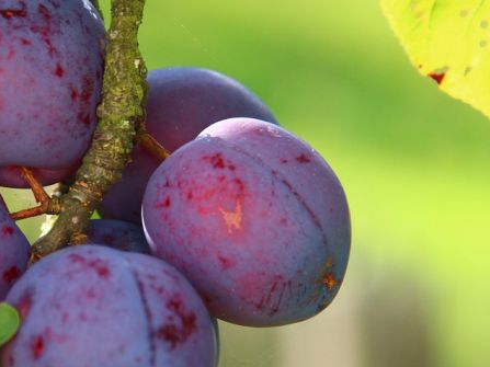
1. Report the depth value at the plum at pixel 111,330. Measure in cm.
28.0 centimeters
